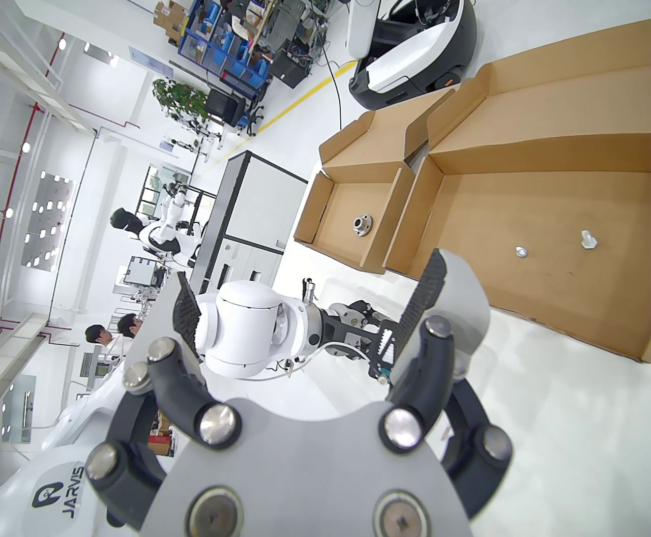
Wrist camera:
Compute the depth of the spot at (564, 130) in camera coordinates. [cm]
25.7 centimeters
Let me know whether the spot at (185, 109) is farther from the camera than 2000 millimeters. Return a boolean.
true
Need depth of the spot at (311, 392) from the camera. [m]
0.606 meters
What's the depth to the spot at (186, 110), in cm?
457.7 centimeters
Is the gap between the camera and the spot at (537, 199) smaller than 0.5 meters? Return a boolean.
true
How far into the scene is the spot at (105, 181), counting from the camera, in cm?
502.9 centimeters
